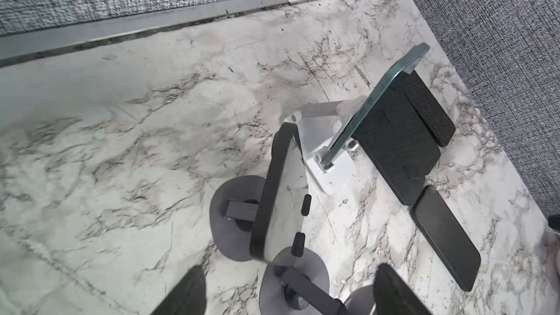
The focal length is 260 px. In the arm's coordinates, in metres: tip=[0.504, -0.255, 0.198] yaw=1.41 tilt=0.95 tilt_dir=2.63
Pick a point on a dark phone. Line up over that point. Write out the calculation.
Dark phone: pixel (432, 215)
Where the gripper would land: (203, 263)
Error right in the picture ≈ 0.334 m
Error up in the picture ≈ 0.055 m
Picture right, in the arm's axes = (cos(yaw), sin(yaw)) = (cos(1.41), sin(1.41)) = (0.160, 0.987)
Picture up, in the arm's axes = (-sin(yaw), cos(yaw)) = (-0.987, 0.160)
Move = error right · picture right + error up · picture up = 0.334 · (0.160, 0.987) + 0.055 · (-0.987, 0.160) = (-0.001, 0.338) m
Goal = tip + move = (0.504, -0.255) + (-0.001, 0.338) = (0.503, 0.083) m
Length of the move = √((-0.001)² + 0.338²) = 0.338 m
Lined up to begin with (within 0.02 m)? 0.338 ≥ 0.02, so no
